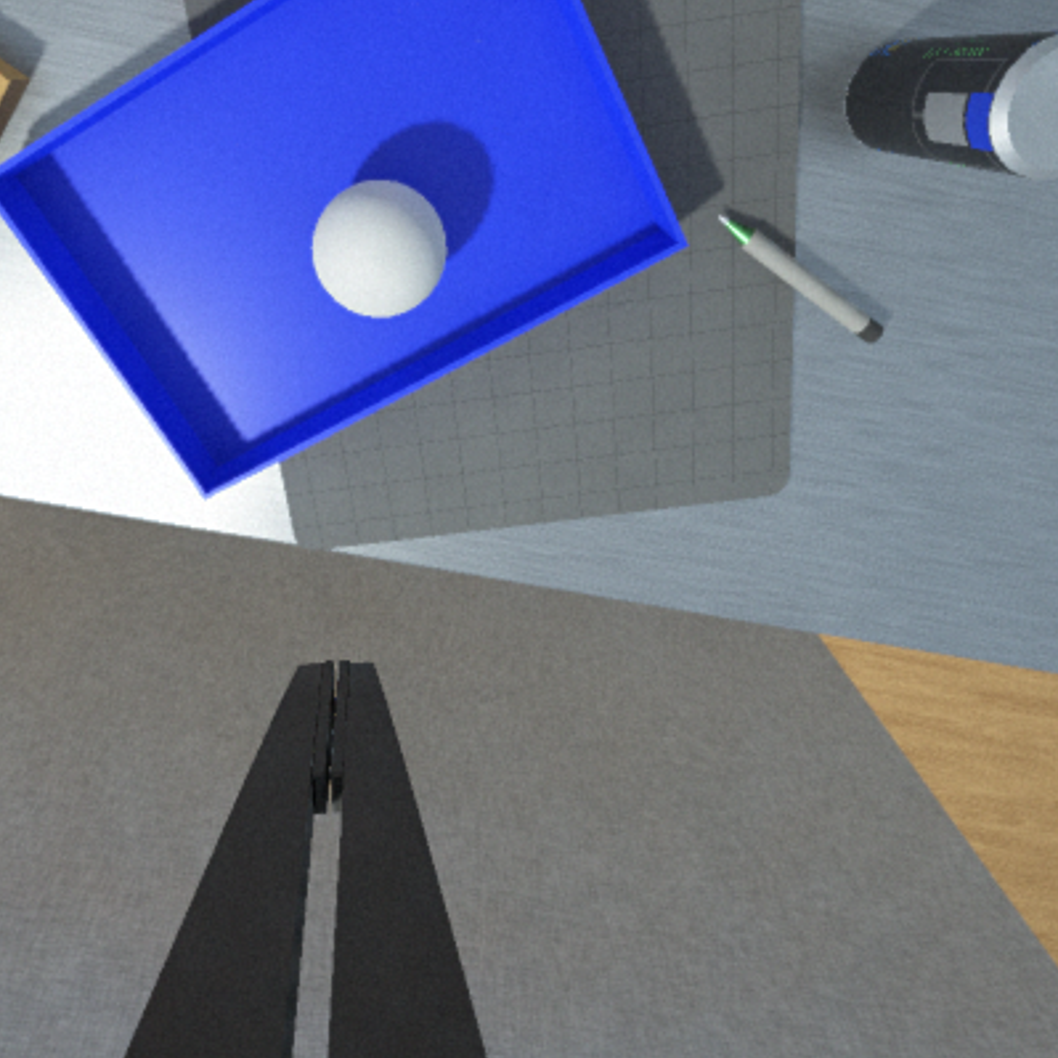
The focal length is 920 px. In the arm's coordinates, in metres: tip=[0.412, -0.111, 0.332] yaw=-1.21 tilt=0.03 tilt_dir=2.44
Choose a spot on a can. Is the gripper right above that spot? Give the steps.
Can: pixel (995, 99)
Where the gripper would land: (381, 291)
Error right in the picture ≈ 0.236 m
Error up in the picture ≈ 0.083 m
Picture right, in the arm's axes = (cos(yaw), sin(yaw)) = (cos(-1.21), sin(-1.21)) = (0.353, -0.936)
Picture up, in the arm's axes = (-sin(yaw), cos(yaw)) = (0.936, 0.353)
Move = error right × picture right + error up × picture up = 0.236 × (0.353, -0.936) + 0.083 × (0.936, 0.353) = (0.161, -0.192) m
Target = tip + move = (0.412, -0.111) + (0.161, -0.192) = (0.573, -0.303) m
Distance to move = √(0.161² + (-0.192)²) = 0.251 m
Lined up (within 0.02 m)? 0.251 ≥ 0.02, so no
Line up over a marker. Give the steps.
Marker: pixel (804, 282)
Where the gripper would land: (381, 291)
Error right in the picture ≈ 0.223 m
Error up in the picture ≈ -0.012 m
Picture right, in the arm's axes = (cos(yaw), sin(yaw)) = (cos(-1.21), sin(-1.21)) = (0.353, -0.936)
Picture up, in the arm's axes = (-sin(yaw), cos(yaw)) = (0.936, 0.353)
Move = error right × picture right + error up × picture up = 0.223 × (0.353, -0.936) + (-0.012) × (0.936, 0.353) = (0.067, -0.213) m
Target = tip + move = (0.412, -0.111) + (0.067, -0.213) = (0.479, -0.324) m
Distance to move = √(0.067² + (-0.213)²) = 0.223 m
Already lined up (within 0.02 m)? 0.223 ≥ 0.02, so no
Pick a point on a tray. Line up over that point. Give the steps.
Tray: pixel (322, 107)
Where the gripper would land: (381, 291)
Error right in the picture ≈ -0.029 m
Error up in the picture ≈ 0.081 m
Picture right, in the arm's axes = (cos(yaw), sin(yaw)) = (cos(-1.21), sin(-1.21)) = (0.353, -0.936)
Picture up, in the arm's axes = (-sin(yaw), cos(yaw)) = (0.936, 0.353)
Move = error right × picture right + error up × picture up = -0.029 × (0.353, -0.936) + 0.081 × (0.936, 0.353) = (0.066, 0.056) m
Target = tip + move = (0.412, -0.111) + (0.066, 0.056) = (0.478, -0.055) m
Distance to move = √(0.066² + 0.056²) = 0.087 m
Already lined up (within 0.02 m)? 0.087 ≥ 0.02, so no
